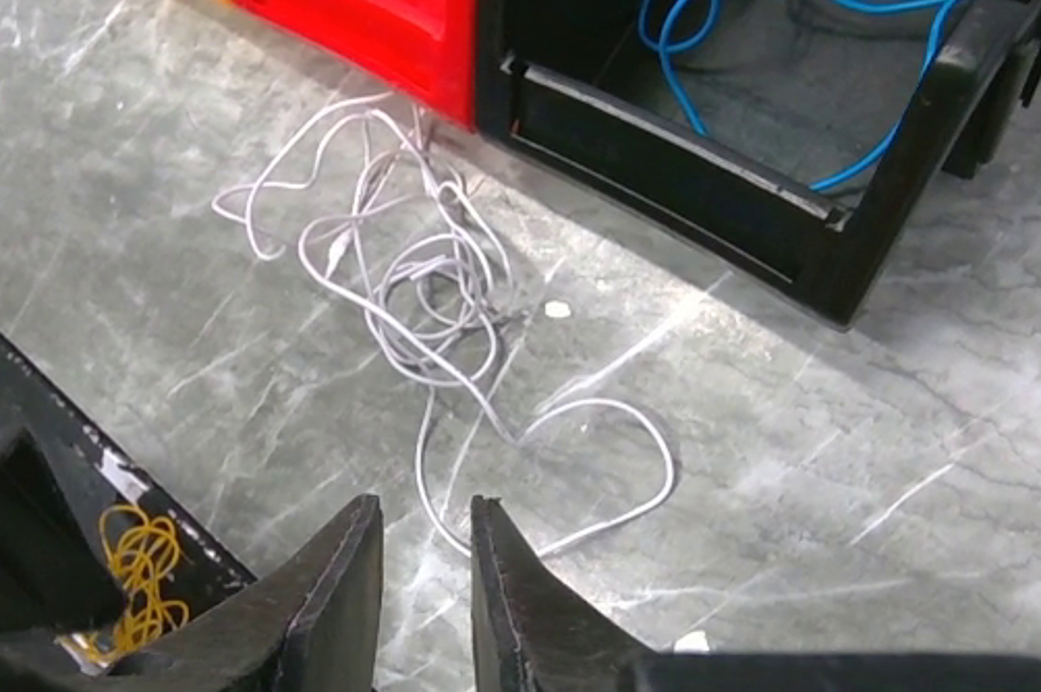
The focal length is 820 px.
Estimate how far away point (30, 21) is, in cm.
39.9
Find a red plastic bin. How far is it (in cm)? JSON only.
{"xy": [392, 15], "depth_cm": 23.9}
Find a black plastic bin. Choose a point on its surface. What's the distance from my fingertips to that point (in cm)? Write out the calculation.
Where the fingertips would meet: at (424, 516), depth ≈ 14.9 cm
Black plastic bin: at (799, 81), depth ≈ 22.9 cm
Ahead = object depth - fingertip depth = 22.9 - 14.9 = 8.0 cm
Right of the fingertips ≈ 10.3 cm
Down from the fingertips ≈ -11.3 cm
Straight-line distance = √(ahead² + right² + down²) = √(8.0² + 10.3² + (-11.3)²) = 17.3 cm
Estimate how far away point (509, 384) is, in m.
0.257
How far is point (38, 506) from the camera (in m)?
0.238
